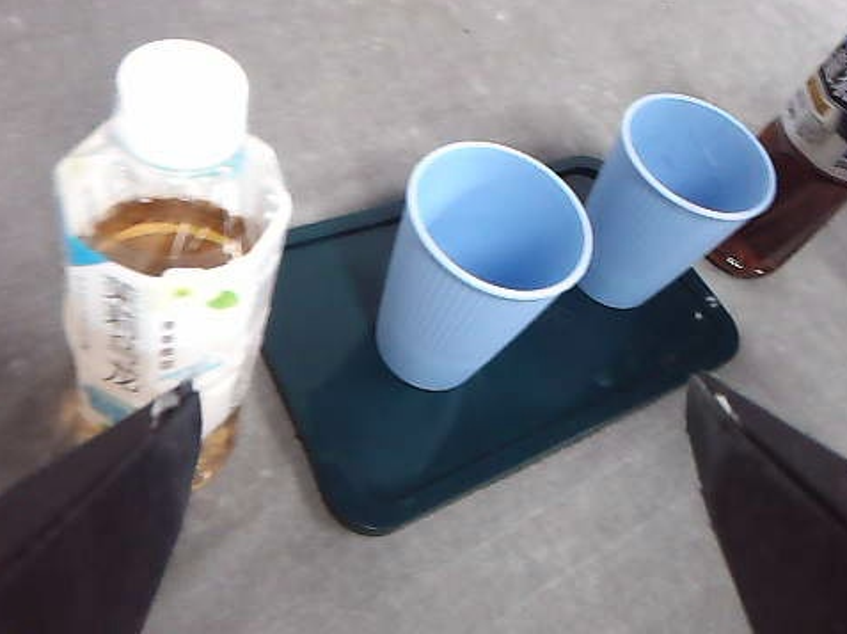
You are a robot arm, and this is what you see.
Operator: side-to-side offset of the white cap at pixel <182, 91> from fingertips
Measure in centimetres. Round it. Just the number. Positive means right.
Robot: -7
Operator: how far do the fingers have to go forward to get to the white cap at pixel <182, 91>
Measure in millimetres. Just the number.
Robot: 99
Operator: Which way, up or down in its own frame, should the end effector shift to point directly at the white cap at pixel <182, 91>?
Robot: up
